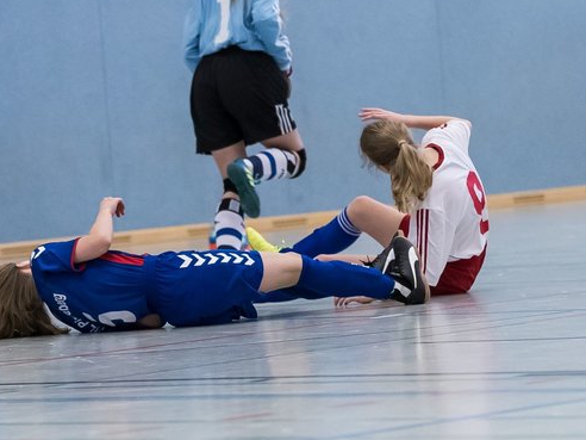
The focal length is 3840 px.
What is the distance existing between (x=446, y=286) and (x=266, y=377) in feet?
13.4

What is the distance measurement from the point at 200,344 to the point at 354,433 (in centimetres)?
398

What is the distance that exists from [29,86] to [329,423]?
17736 millimetres

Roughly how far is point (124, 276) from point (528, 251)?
570 centimetres

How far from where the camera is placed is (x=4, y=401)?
7.82m

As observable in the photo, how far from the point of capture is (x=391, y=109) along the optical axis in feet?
86.4

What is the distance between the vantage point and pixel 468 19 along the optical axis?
27.6 meters

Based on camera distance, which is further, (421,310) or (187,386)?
(421,310)

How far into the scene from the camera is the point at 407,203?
11.4 m

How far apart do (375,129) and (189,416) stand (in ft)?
15.8

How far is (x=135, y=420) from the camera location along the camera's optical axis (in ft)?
22.4

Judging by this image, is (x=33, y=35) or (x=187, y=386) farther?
(x=33, y=35)

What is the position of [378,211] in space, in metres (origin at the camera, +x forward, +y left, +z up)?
(12.10, -0.27, 0.03)

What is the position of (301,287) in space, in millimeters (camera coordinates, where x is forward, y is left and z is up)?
(11221, -26, -198)

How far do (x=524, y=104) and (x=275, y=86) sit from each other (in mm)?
12872

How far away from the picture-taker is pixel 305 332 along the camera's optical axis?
399 inches

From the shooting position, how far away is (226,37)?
15.4m

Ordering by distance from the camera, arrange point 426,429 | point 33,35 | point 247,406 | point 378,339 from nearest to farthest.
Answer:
point 426,429 → point 247,406 → point 378,339 → point 33,35

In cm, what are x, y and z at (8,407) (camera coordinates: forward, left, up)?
(758, 56, -37)

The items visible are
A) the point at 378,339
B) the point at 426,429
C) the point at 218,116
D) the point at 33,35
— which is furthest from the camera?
the point at 33,35

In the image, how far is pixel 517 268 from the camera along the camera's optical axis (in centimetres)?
1415

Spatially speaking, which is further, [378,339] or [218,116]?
[218,116]

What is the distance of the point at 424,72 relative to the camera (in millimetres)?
27128
